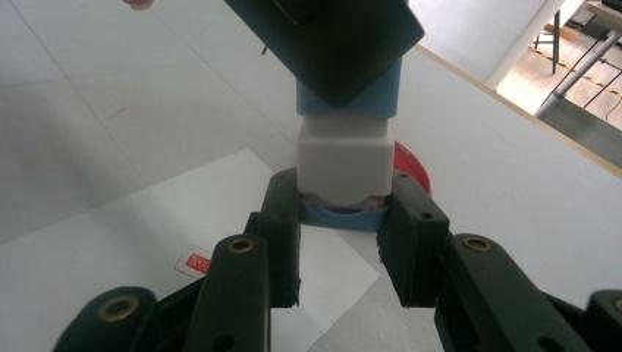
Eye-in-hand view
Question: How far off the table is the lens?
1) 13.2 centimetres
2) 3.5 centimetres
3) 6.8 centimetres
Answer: 1

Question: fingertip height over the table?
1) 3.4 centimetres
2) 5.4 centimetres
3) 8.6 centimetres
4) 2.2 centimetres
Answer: 2

